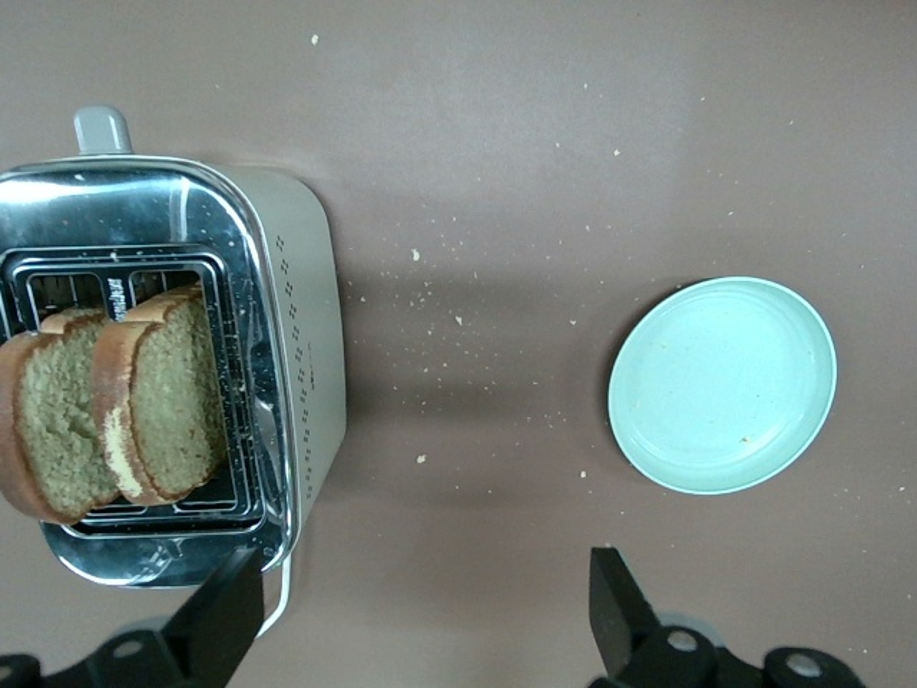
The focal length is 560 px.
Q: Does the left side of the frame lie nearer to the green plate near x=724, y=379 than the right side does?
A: No
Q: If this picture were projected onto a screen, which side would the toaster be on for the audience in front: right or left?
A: Left
